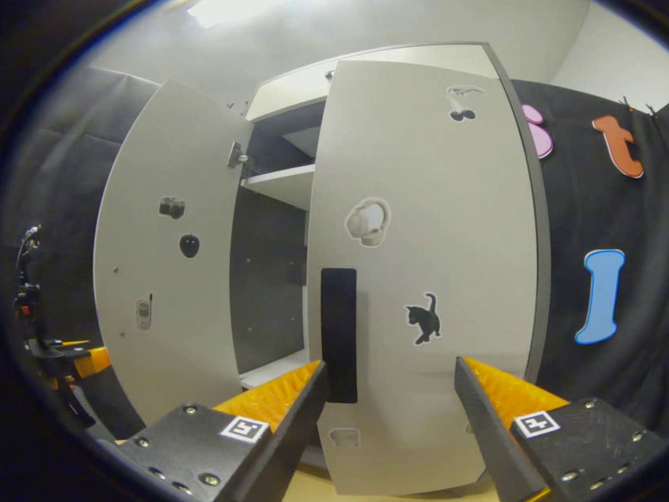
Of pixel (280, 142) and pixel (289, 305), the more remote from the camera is pixel (289, 305).
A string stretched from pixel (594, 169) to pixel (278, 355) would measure 40.3 in.
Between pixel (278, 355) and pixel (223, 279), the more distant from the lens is pixel (278, 355).
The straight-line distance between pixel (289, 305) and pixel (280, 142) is 18.1 in.
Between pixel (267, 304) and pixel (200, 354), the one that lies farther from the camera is pixel (267, 304).
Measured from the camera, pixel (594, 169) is 14.7 in away.
